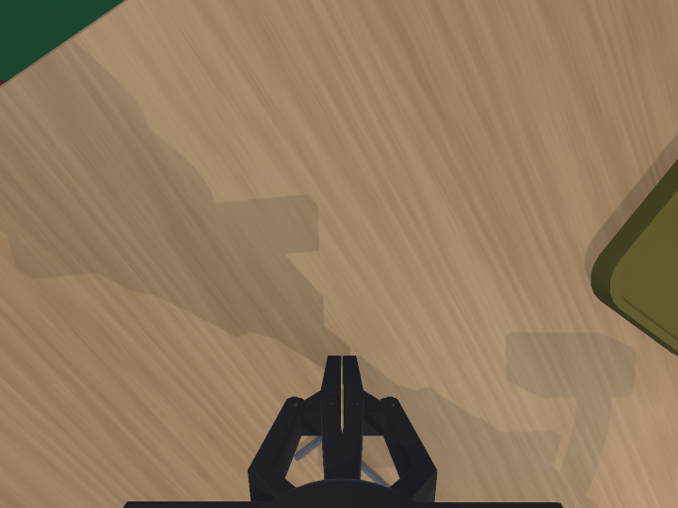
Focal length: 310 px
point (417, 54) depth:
14.2 centimetres.
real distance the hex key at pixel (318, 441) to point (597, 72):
24.2 centimetres.
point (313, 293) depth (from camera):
16.5 centimetres.
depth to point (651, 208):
16.2 centimetres.
